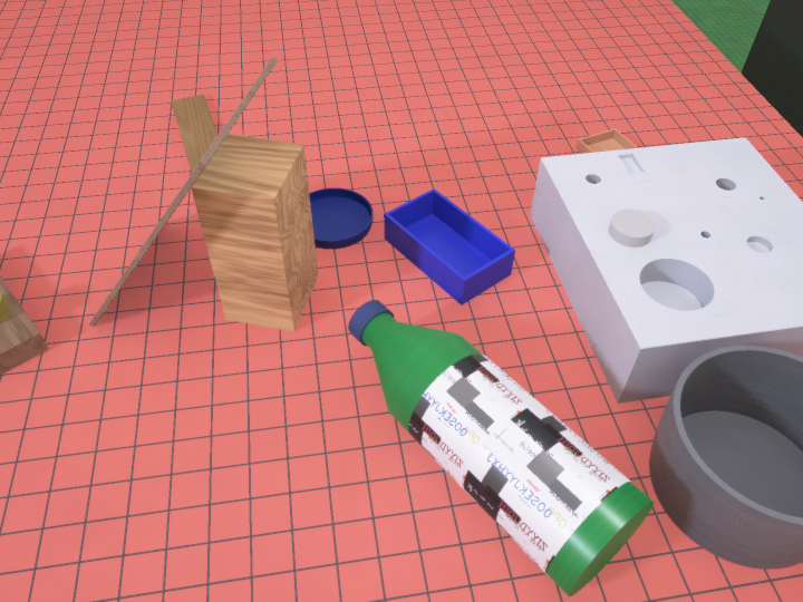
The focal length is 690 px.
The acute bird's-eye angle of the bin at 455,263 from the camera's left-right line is 51 degrees.
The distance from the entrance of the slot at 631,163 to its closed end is 0.4 cm.
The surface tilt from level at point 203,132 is 0 degrees.
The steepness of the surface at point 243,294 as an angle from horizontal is 90 degrees.
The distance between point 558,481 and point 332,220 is 31.9 cm.
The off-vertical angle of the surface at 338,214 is 90 degrees.
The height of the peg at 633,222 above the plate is 1.0 cm.
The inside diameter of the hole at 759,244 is 1.8 cm.
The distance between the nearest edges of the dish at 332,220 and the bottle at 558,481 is 10.3 cm.
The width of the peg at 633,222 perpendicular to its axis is 3.1 cm.
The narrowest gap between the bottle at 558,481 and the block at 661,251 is 6.8 cm.
